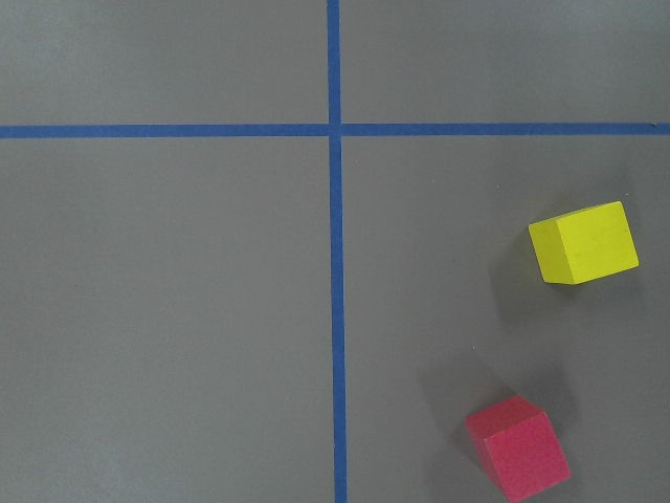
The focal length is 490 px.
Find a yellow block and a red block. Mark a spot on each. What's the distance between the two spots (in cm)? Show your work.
Yellow block: pixel (584, 245), depth ≈ 34.8 cm
Red block: pixel (513, 435), depth ≈ 34.5 cm
Gap in the image plane ≈ 14.5 cm
Depth gap = 34.8 − 34.5 = 0.3 cm
Total distance = √(gap in the image plane² + depth gap²) = √(14.5² + 0.3²) = 14.5 cm
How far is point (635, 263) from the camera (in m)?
0.349
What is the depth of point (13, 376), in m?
0.382
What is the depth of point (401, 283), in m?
0.394
